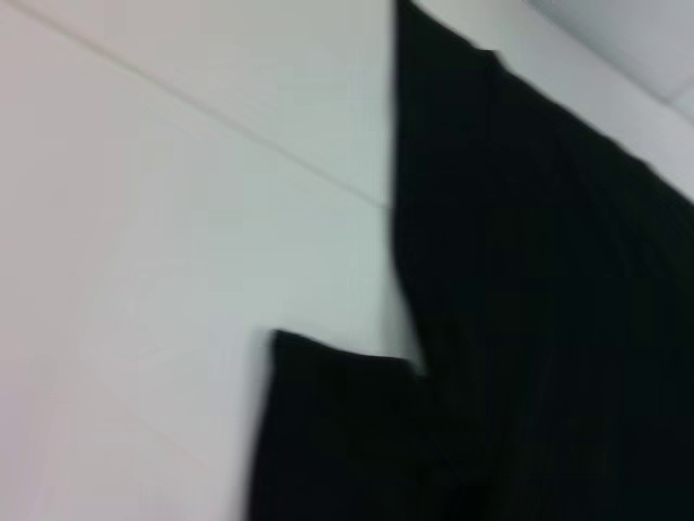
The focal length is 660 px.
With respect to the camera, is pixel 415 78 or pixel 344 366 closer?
pixel 344 366

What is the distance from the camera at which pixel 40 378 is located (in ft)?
0.721

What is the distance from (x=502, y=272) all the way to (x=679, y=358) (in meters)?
0.178

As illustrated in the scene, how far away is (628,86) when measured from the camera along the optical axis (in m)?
0.876

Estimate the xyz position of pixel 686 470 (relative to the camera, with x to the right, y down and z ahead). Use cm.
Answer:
(21.1, 12.5, 40.5)

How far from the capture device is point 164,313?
262 mm

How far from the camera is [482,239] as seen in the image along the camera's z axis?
0.428m

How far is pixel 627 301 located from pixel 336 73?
27.1 centimetres

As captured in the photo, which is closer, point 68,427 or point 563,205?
point 68,427

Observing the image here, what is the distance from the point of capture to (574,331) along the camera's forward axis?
0.426 m

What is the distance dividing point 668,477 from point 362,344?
8.39 inches

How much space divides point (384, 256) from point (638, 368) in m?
0.207

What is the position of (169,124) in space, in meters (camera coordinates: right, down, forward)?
(-0.083, -0.069, 0.326)

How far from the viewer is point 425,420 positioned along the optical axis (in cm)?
30.7

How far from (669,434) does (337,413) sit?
25.2cm

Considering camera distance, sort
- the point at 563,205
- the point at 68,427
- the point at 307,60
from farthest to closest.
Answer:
1. the point at 563,205
2. the point at 307,60
3. the point at 68,427

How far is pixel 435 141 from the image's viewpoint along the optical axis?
0.471 metres

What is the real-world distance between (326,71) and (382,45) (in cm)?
9.2

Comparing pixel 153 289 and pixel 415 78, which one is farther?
pixel 415 78

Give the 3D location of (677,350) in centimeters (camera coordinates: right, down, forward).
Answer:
(25.2, 6.4, 49.9)

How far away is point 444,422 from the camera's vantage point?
31.2 centimetres

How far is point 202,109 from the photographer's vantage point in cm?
34.7

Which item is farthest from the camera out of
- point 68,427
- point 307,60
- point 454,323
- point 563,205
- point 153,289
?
point 563,205
